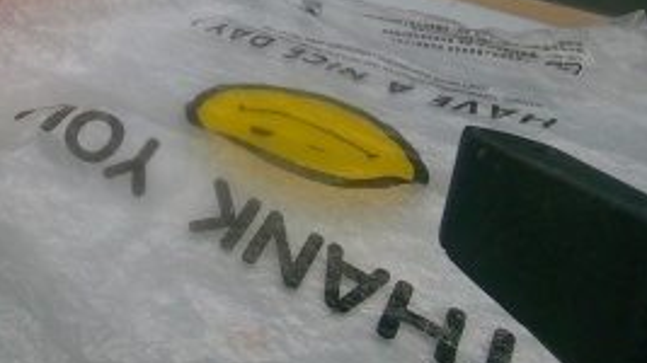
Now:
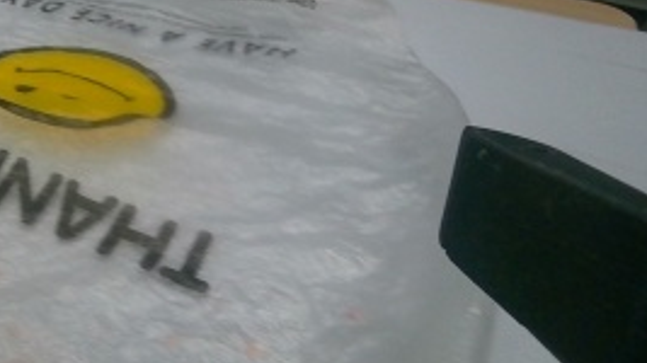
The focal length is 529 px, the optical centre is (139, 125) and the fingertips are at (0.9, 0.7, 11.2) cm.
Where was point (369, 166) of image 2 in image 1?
out of view
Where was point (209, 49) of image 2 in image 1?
[447, 108]
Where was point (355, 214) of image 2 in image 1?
out of view
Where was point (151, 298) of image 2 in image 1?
out of view
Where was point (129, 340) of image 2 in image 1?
out of view
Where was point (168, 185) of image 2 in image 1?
[443, 264]
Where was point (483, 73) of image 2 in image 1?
out of view
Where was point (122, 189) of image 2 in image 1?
[391, 262]
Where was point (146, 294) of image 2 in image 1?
out of view
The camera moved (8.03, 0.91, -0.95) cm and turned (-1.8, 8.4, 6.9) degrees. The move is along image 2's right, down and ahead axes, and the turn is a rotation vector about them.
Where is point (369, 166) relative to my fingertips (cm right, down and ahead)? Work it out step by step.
In image 1: out of view, so can't triangulate
Depth by eye ≈ 23.9 cm
Right of the camera = (x - centre x) × depth / focal length = (369 - 139) × 23.9 / 529 = 10.4 cm
Down from the camera = (y - centre y) × depth / focal length = (166 - 125) × 23.9 / 529 = 1.9 cm
From the fingertips = (right, down, depth) - fingertips = (10.4, 1.9, 23.9) - (0.9, 0.7, 11.2) = (9.5, 1.2, 12.7) cm
Between the fingers? no
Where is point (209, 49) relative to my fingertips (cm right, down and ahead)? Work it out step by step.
In image 1: (447, 108)
Lens distortion: small
With the camera's turn undone = (447, 108) rotated by (1.8, -8.4, -6.9) degrees = (347, 63)
Disparity in x = 347 - 209 = 138 px
Pixels from centre = 347 - 139 = 208 px
Depth = (focal length × move right - pixels from centre × move ahead) / disparity = (529 × 8.03 - 208 × (-0.95)) / 138 = (4247.87 - (-197.6)) / 138 = 4445.47 / 138 = 32.2 cm
Right of the camera = (x - centre x) × depth / focal length = (209 - 139) × 32.2 / 529 = 4.3 cm
Down from the camera = (y - centre y) × depth / focal length = (49 - 125) × 32.2 / 529 = -4.6 cm
From the fingertips = (right, down, depth) - fingertips = (4.3, -4.6, 32.2) - (0.9, 0.7, 11.2) = (3.4, -5.3, 21.0) cm
Between the fingers? no
